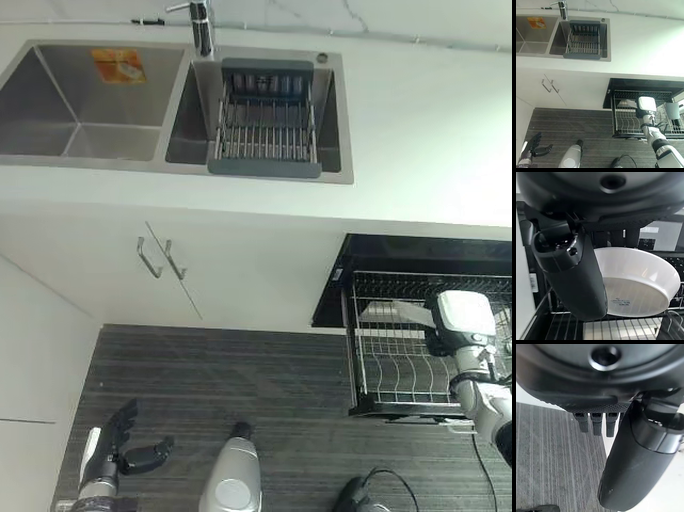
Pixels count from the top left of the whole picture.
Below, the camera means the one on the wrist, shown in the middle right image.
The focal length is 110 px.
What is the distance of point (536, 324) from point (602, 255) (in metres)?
0.26

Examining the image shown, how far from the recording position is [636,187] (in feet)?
0.13

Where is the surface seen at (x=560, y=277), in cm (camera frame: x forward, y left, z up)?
(6.1, 2.3, -1.3)

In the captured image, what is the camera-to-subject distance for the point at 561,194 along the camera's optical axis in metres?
0.04

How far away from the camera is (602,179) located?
0.04 meters

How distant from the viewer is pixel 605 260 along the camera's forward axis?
0.12m

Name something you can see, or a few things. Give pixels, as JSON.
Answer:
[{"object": "white shallow dish", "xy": [638, 284]}]

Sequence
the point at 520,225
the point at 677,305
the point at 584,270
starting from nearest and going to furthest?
the point at 584,270 → the point at 520,225 → the point at 677,305

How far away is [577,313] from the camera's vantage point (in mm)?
84

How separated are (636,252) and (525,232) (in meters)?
0.25

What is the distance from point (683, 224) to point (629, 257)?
0.26 metres

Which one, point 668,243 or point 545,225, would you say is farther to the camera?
point 668,243

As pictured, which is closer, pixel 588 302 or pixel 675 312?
pixel 588 302

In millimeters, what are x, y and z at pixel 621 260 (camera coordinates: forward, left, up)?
(117, -24, -6)

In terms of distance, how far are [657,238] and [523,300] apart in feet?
1.32

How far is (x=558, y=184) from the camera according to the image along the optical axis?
0.04 meters

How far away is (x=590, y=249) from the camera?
2.81 inches

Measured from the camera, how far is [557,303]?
296 mm
